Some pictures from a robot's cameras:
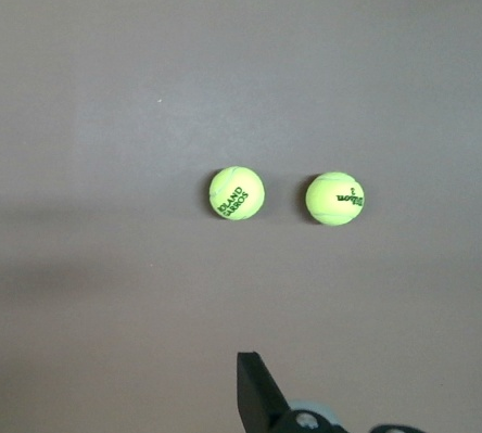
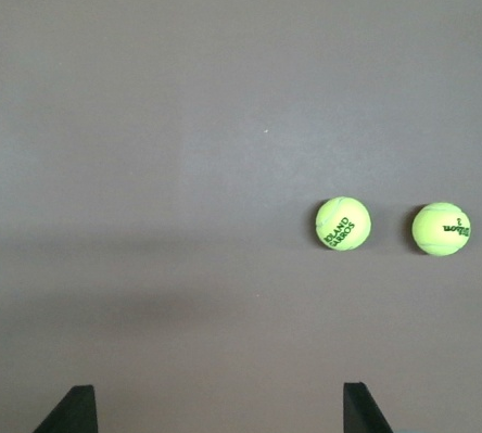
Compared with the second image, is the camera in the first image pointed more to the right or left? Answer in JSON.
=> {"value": "right"}
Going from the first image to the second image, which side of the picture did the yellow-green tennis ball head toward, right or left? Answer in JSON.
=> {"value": "right"}
